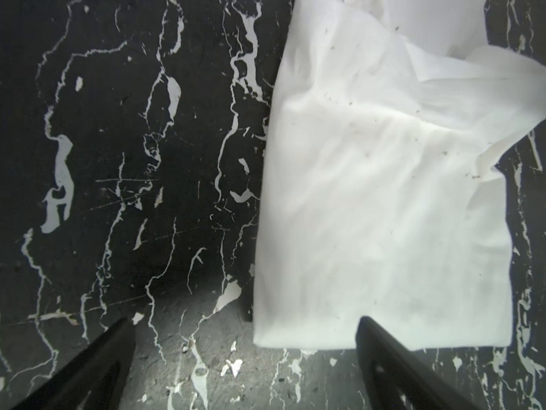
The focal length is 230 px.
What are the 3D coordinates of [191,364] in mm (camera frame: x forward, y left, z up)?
(137, 50, -91)

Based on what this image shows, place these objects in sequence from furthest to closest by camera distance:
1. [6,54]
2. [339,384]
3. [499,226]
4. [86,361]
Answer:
[499,226] > [339,384] > [6,54] > [86,361]

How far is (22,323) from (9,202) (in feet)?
0.195

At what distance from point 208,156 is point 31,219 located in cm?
10.2

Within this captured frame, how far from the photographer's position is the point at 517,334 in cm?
25.8

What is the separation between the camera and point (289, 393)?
161 millimetres

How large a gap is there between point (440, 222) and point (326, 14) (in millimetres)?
163

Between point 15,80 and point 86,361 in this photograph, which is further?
point 15,80

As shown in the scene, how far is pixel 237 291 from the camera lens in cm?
15.1

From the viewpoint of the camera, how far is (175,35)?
0.146m

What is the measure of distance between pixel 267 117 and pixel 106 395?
0.163 meters

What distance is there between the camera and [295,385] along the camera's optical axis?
0.163 meters

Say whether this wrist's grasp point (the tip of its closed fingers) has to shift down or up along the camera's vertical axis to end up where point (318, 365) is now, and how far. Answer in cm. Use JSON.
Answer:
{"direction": "down", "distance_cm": 5.8}

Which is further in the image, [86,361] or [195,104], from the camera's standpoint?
[195,104]

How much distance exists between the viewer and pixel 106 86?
0.127m

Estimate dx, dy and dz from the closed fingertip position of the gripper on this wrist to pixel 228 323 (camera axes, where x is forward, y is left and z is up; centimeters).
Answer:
(5.2, 1.8, -2.3)

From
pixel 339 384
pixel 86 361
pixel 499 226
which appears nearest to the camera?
pixel 86 361

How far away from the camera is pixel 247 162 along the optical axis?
0.160 m

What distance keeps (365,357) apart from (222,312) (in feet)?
0.282

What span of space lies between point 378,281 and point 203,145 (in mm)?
148

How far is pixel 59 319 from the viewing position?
111mm

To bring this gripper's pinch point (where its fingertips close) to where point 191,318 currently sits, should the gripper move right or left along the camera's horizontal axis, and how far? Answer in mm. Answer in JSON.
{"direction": "left", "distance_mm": 40}

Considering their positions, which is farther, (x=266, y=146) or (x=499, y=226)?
(x=499, y=226)

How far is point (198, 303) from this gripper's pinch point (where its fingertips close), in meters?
0.058

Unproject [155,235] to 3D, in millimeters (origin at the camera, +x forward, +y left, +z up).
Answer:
(133, 72, -17)

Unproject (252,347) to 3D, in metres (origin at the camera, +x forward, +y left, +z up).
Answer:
(0.153, 0.015, -0.088)

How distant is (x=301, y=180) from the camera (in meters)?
0.155
